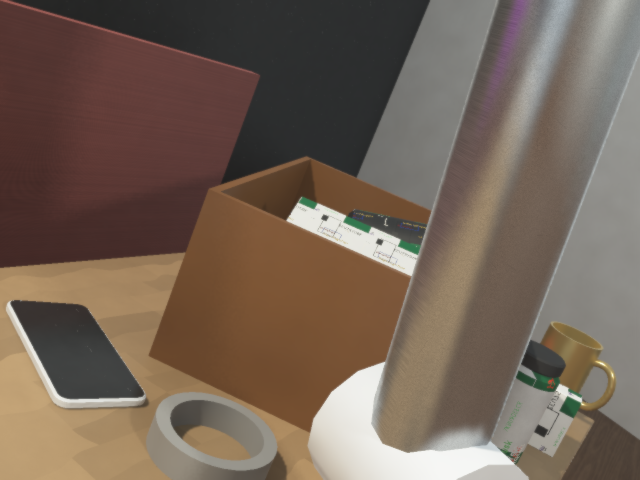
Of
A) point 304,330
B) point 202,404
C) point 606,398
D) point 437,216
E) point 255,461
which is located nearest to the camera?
point 437,216

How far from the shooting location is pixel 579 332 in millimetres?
968

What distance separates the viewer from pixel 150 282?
828 millimetres

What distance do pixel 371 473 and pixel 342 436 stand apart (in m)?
0.03

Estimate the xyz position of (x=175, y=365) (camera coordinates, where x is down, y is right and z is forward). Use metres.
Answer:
(0.116, -0.134, 0.664)

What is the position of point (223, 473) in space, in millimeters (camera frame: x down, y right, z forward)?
(166, -69, 510)

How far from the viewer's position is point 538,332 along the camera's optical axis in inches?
144.66

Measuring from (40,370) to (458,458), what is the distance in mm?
354

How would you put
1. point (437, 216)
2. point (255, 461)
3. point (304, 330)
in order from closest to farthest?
point (437, 216) < point (255, 461) < point (304, 330)

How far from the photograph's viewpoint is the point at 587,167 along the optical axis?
1.080ft

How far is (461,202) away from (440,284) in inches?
1.67

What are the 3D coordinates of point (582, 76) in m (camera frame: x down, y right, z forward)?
(-0.070, 0.112, 0.307)

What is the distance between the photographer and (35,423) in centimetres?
51.4

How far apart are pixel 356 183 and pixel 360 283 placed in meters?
0.40

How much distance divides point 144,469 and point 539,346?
0.42m

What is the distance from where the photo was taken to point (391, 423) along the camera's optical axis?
1.254 ft

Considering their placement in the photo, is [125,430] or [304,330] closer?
[125,430]

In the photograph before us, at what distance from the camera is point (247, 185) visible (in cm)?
71.8

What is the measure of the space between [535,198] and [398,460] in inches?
6.09

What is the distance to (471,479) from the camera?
362mm

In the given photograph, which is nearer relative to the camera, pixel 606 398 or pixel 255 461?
pixel 255 461

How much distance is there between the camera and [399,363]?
1.241 ft
